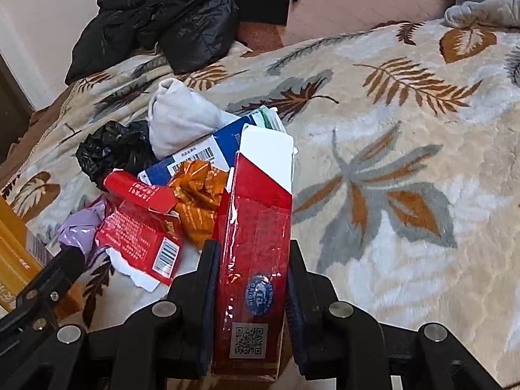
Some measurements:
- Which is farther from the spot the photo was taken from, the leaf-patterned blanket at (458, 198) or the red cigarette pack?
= leaf-patterned blanket
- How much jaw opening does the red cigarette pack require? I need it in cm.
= 2.2
